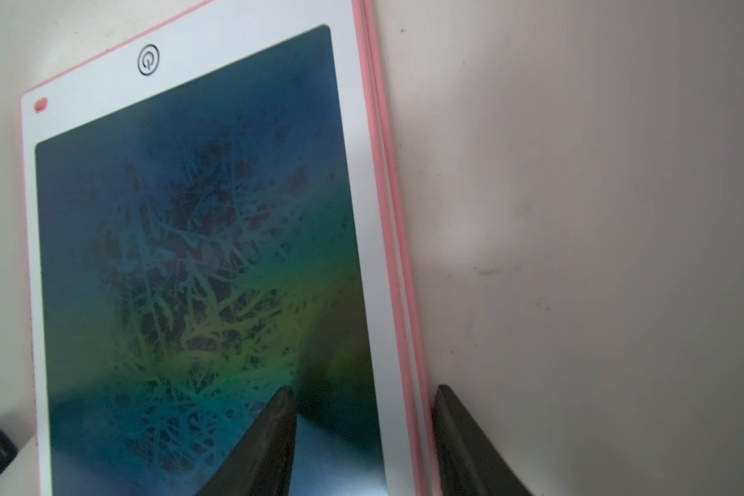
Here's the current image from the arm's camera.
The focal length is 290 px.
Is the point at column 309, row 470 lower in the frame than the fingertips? Yes.
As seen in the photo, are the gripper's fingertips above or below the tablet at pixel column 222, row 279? In the photo, the gripper's fingertips are below the tablet at pixel column 222, row 279.
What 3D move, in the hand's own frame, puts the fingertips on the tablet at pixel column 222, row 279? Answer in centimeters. 5.3cm to the left, 3.0cm up and 2.6cm forward to get there.
